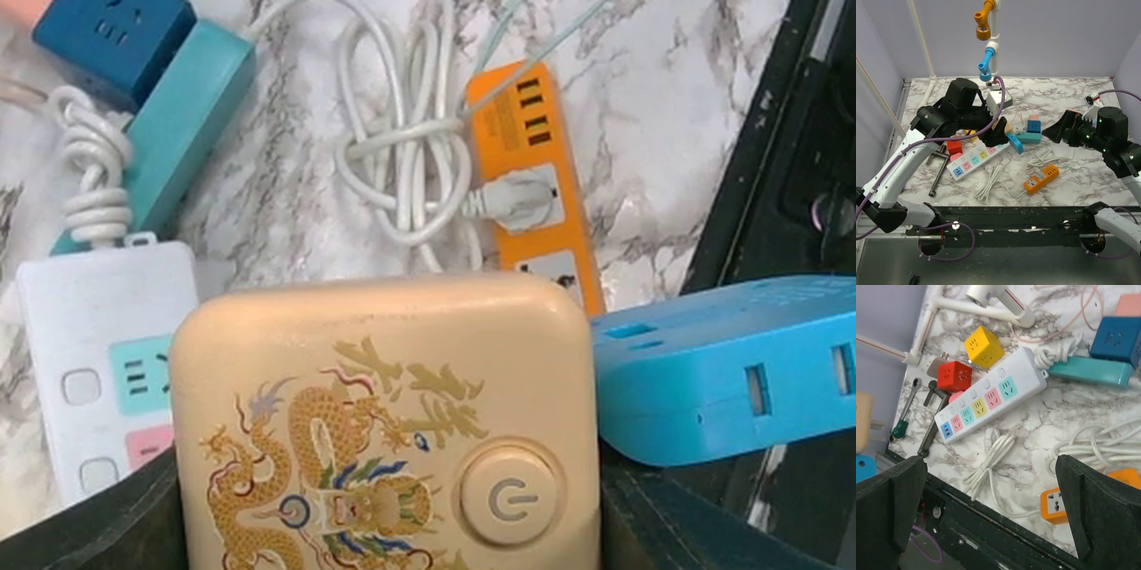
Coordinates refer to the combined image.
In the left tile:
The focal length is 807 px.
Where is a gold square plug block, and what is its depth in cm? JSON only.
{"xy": [395, 476], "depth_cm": 10.4}
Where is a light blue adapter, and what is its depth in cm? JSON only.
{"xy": [773, 371], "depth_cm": 11.0}
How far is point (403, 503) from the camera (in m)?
0.10
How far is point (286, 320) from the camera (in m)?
0.10
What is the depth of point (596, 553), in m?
0.11
